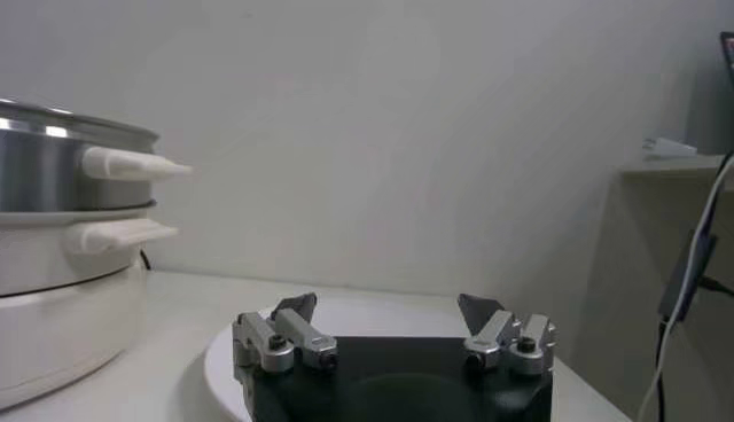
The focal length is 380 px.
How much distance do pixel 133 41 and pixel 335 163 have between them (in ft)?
1.315

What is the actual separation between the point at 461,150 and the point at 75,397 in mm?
626

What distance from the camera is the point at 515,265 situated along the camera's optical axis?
2.393ft

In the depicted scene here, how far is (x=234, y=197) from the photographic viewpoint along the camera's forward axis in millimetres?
665

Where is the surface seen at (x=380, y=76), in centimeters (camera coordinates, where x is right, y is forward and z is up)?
(1.6, 66.9, 24.3)

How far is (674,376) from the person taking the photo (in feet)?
2.739

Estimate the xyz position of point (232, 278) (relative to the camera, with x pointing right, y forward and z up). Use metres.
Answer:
(-0.246, 0.662, -0.116)

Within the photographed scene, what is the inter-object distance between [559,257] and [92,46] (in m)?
0.933

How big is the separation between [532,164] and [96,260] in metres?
0.687

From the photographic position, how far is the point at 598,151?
2.400ft

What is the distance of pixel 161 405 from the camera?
30.2 centimetres

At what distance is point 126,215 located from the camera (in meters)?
0.325

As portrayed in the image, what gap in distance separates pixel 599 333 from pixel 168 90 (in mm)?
948

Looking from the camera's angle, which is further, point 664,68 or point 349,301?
point 664,68

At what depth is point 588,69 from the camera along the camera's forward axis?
0.713 meters

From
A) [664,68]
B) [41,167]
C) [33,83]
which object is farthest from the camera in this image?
[664,68]

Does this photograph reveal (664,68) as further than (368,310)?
Yes

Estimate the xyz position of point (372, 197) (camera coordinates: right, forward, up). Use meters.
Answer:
(0.002, 0.686, 0.027)

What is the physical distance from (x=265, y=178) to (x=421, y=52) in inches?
14.12

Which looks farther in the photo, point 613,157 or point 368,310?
point 613,157

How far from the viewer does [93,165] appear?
28.1 cm

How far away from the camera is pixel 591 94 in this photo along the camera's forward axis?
2.355 ft

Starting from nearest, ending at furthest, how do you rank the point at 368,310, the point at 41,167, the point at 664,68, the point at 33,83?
the point at 41,167
the point at 368,310
the point at 33,83
the point at 664,68
